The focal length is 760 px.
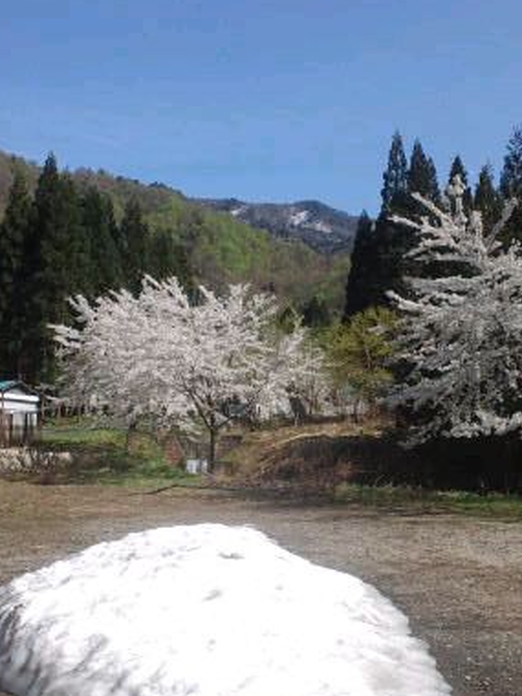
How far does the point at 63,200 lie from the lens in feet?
136

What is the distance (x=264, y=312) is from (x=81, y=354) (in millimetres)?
7125

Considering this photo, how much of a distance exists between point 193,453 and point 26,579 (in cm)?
2224

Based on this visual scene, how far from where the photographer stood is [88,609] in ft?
16.3

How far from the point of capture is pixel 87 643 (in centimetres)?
440

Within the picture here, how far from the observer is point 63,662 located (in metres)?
4.26

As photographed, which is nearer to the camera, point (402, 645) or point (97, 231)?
point (402, 645)

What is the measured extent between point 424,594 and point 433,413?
1605 cm

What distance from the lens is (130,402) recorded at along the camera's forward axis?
22.7 meters

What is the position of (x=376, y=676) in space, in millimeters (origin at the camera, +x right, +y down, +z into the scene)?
(610, 1739, 3940)

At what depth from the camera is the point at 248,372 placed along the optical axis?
74.8 ft

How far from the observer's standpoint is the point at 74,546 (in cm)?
888

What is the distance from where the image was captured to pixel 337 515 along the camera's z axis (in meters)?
12.2

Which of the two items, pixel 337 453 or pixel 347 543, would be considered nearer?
pixel 347 543

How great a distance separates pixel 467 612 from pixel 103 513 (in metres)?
7.96

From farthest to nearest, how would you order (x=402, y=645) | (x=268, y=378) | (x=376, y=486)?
(x=268, y=378)
(x=376, y=486)
(x=402, y=645)

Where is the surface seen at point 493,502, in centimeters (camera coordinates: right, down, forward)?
(433, 289, 1393)

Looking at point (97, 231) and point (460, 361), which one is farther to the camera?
point (97, 231)

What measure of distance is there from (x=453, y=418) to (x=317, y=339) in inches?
1174

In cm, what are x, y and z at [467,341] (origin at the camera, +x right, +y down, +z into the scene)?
(383, -11, 1395)

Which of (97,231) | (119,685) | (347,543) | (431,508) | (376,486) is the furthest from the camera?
(97,231)

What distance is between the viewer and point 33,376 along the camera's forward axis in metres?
39.0

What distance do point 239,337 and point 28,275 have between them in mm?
22154
